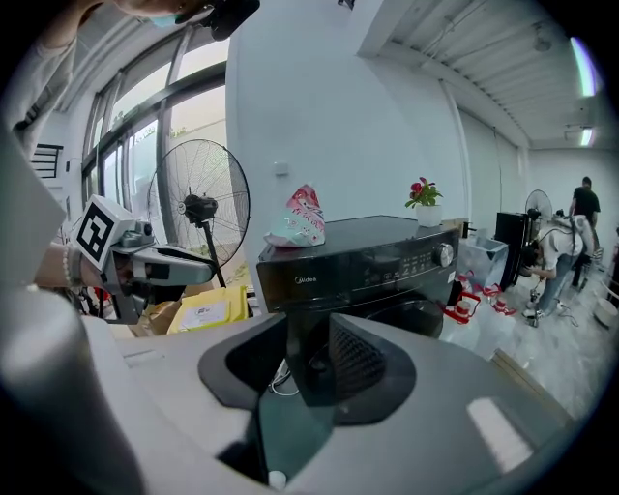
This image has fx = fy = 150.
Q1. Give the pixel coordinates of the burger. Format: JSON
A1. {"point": null}

